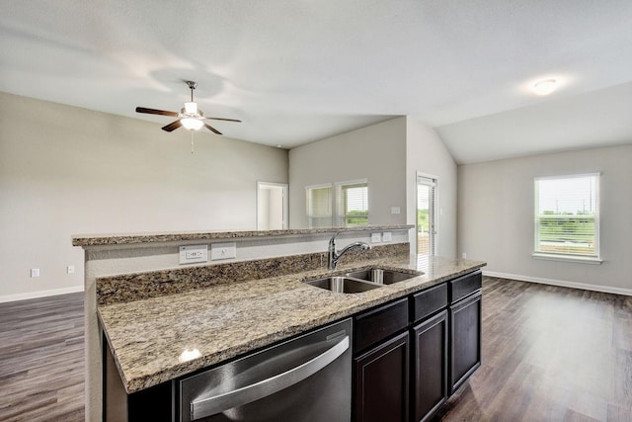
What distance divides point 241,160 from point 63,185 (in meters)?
2.96

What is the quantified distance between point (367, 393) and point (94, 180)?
515cm

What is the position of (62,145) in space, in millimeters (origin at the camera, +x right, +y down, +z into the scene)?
(-3800, -978, 4348)

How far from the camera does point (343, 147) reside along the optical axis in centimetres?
567

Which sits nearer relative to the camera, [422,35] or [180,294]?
[180,294]

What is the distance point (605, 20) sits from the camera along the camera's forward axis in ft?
7.50

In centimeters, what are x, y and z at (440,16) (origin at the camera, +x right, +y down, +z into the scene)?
(98, -153, 228)

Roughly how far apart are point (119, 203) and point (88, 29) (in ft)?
9.86

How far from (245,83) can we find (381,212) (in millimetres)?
2919

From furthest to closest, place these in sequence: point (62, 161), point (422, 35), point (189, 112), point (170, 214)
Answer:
1. point (170, 214)
2. point (62, 161)
3. point (189, 112)
4. point (422, 35)

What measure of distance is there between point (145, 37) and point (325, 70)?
5.67 ft

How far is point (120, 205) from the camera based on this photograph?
4785 mm

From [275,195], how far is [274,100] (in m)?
4.98

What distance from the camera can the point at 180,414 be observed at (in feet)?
2.43

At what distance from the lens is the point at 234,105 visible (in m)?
4.23

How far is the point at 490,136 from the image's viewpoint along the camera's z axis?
506cm

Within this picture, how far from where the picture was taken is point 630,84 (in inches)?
137

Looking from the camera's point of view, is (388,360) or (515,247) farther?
(515,247)

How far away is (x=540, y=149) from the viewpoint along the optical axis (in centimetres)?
506

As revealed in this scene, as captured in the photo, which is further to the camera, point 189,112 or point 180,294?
point 189,112

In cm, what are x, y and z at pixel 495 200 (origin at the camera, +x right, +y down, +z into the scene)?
(353, -21, 571)

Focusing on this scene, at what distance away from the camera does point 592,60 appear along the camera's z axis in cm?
292

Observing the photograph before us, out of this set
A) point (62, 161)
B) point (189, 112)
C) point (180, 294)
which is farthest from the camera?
point (62, 161)
